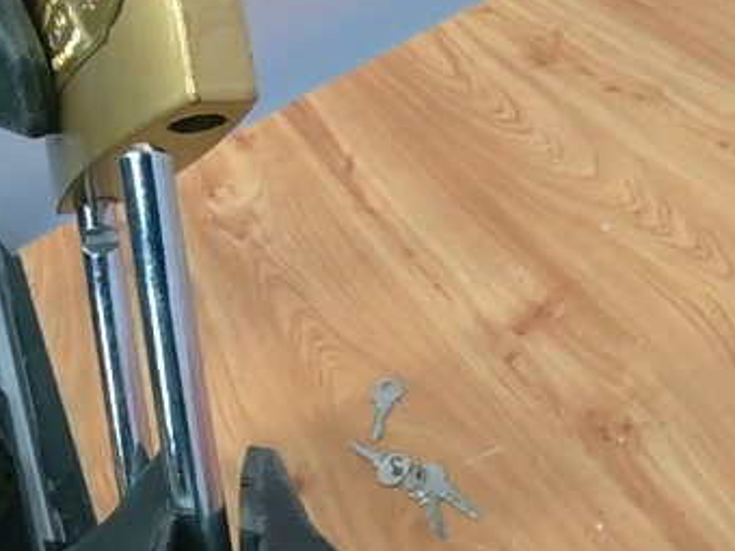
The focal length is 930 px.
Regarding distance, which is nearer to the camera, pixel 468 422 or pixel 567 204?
pixel 468 422

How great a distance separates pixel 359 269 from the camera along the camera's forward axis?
62.0cm

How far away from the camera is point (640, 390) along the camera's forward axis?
50.3 cm

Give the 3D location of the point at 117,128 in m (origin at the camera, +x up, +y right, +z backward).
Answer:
(0.020, -0.034, -0.123)

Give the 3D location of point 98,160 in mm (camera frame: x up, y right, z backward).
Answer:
(16, -38, -128)

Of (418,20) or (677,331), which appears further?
(418,20)

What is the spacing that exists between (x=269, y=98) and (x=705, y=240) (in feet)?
1.319

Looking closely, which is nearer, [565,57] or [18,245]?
[565,57]

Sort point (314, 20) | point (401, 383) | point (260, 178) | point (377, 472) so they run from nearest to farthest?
point (377, 472) < point (401, 383) < point (260, 178) < point (314, 20)

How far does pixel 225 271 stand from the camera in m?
0.653

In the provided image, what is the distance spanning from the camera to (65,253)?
2.356ft

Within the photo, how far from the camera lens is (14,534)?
0.526m

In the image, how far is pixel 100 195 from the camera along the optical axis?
135 mm

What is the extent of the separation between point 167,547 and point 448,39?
71.8cm

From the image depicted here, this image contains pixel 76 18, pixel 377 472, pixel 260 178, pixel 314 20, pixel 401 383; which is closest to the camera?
pixel 76 18

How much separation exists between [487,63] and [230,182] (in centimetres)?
21.7

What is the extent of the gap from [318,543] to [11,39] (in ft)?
0.283

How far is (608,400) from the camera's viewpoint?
1.647 ft

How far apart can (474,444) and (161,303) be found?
403 millimetres

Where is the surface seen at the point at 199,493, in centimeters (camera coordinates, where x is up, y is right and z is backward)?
(-2.7, -2.1, -11.2)

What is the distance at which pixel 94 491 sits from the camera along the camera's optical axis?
0.547 meters

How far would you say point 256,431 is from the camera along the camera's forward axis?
1.792 feet

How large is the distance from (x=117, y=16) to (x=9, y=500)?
1.599ft
